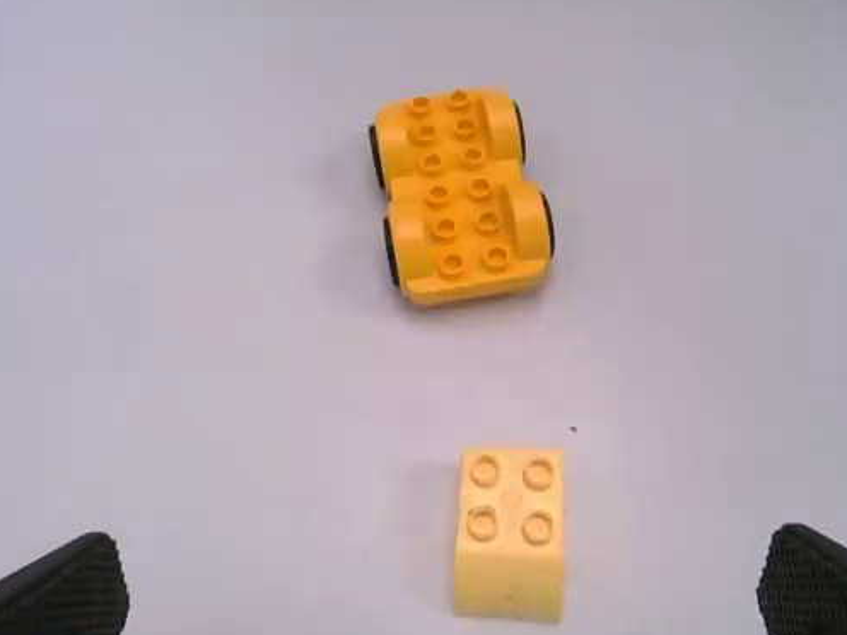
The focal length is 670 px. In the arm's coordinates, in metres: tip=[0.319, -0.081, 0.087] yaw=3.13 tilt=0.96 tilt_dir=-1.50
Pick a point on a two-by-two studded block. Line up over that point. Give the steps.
Two-by-two studded block: pixel (509, 564)
Spot straight below the gripper: (495, 631)
Error right in the picture ≈ 0.006 m
Error up in the picture ≈ 0.016 m
Picture right, in the arm's axes = (cos(yaw), sin(yaw)) = (cos(3.13), sin(3.13)) = (-1.000, 0.012)
Picture up, in the arm's axes = (-sin(yaw), cos(yaw)) = (-0.012, -1.000)
Move = error right * picture right + error up * picture up = 0.006 * (-1.000, 0.012) + 0.016 * (-0.012, -1.000) = (-0.006, -0.016) m
New position = tip + move = (0.319, -0.081) + (-0.006, -0.016) = (0.313, -0.097) m
Distance to move = sqrt((-0.006)^2 + (-0.016)^2) = 0.017 m
Lined up before moving (within 0.02 m)? 0.017 < 0.02, so yes
